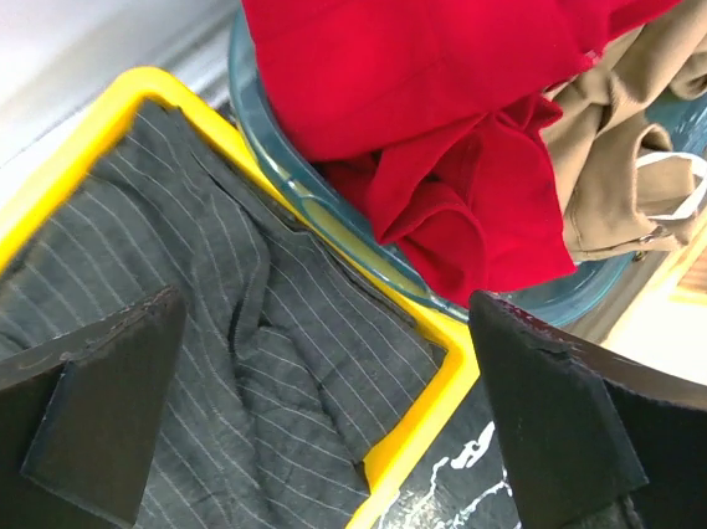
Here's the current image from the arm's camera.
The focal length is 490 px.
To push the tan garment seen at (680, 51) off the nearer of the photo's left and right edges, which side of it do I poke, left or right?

left

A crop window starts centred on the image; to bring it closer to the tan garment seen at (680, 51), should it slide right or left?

right

